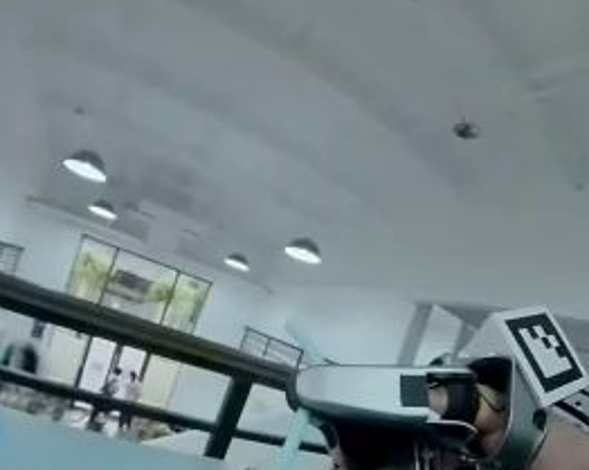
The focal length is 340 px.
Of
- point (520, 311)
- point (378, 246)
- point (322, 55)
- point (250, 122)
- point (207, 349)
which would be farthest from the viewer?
point (378, 246)

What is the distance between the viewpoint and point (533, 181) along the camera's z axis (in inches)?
137.91

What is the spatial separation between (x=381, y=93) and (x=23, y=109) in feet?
14.739

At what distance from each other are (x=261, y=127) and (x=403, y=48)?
2.025m

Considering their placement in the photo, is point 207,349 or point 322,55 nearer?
point 207,349

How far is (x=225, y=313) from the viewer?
597.3 centimetres

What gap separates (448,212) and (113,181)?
5.186 meters

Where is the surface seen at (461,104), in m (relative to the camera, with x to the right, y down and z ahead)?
(1.521, -1.242, 3.103)

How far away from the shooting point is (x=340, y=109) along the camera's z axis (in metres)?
3.766

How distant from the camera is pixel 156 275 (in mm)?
5745

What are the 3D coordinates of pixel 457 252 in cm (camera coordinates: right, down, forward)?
(198.6, 14.9, 408.6)

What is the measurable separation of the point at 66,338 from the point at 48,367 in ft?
2.340

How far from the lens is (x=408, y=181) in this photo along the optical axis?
176.95 inches

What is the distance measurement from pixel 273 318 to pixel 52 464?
19.723 feet

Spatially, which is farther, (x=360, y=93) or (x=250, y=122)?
(x=250, y=122)

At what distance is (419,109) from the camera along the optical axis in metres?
3.376

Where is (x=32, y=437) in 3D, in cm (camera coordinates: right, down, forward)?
(-48.8, 34.9, 43.8)

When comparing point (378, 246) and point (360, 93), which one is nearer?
point (360, 93)

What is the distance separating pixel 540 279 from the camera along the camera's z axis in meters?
3.216

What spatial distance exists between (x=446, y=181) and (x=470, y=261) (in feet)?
3.354

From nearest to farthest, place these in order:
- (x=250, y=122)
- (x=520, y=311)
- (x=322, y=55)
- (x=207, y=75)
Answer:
(x=520, y=311) → (x=322, y=55) → (x=207, y=75) → (x=250, y=122)

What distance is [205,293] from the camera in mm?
5955

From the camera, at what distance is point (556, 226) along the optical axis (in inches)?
129.92
